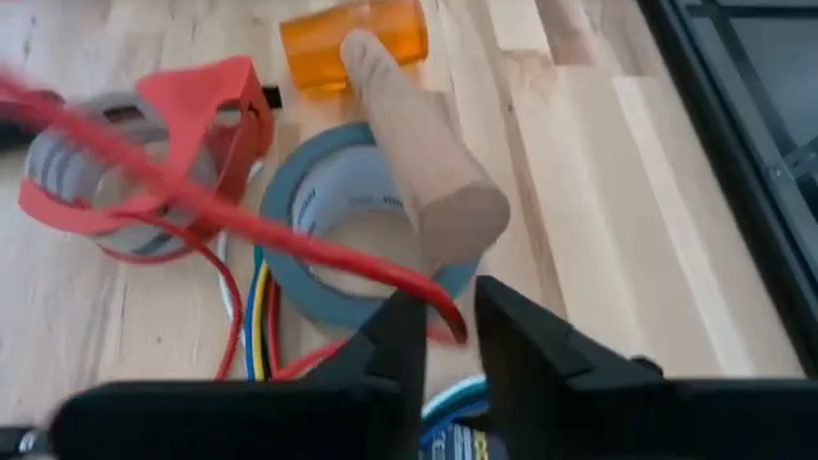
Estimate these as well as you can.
[request] If the image were spun half a turn in its own plane, would the grey tape roll near (67, 171) lie to the left or right of the red tape dispenser near (194, 115)?
[1] left [2] right
[reply] 2
[request] Is there more horizontal room between the red tape dispenser near (194, 115) and the right edge of the photo than between it and the left edge?
[1] yes [2] no
[reply] 1
